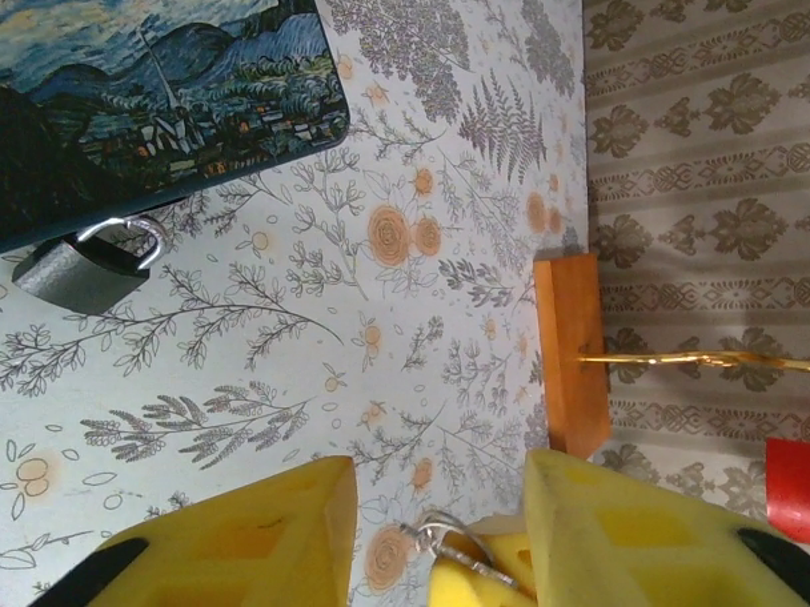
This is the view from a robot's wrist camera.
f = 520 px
Suppose a robot must pull the padlock, not push it, so it ends up further off-centre in the image. Which side of the padlock should the gripper hold, left or right?
(A) right
(B) left
=> (B)
Was the camera aimed too far right to have the padlock centred?
(A) yes
(B) no
=> (A)
